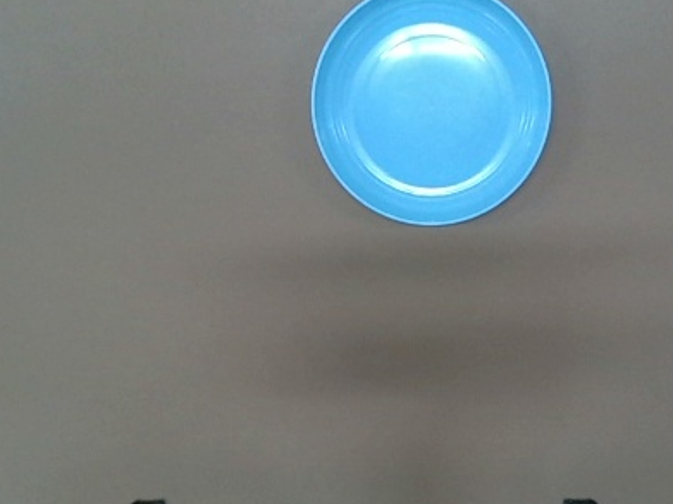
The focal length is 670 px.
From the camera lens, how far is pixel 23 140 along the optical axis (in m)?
0.641

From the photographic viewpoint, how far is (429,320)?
61.5cm

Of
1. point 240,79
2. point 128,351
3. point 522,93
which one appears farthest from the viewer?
point 128,351

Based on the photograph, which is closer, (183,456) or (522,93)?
(522,93)

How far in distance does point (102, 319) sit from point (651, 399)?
53.2 cm

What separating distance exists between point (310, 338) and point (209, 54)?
0.271 m

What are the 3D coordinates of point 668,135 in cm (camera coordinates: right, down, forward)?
(28.1, -9.9, 53.8)

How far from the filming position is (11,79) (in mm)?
629

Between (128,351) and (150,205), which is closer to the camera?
(150,205)

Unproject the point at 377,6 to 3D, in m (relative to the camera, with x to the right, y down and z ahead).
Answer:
(0.034, -0.199, 0.541)

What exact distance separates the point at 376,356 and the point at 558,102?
11.19 inches

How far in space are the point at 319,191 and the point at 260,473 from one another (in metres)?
0.299

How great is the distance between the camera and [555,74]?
0.543 meters

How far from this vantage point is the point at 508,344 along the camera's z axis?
23.90 inches

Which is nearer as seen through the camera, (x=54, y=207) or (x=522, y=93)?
(x=522, y=93)

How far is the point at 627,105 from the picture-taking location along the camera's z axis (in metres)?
0.538

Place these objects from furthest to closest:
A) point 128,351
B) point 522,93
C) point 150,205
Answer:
point 128,351
point 150,205
point 522,93

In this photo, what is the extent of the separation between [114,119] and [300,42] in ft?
0.601

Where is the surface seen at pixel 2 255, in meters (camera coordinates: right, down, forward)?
(-0.317, 0.004, 0.675)

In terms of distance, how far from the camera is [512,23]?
1.702 feet

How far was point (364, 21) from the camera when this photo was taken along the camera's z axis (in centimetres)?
54.8

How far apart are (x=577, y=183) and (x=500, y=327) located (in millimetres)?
149

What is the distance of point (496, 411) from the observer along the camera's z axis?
62.5 centimetres
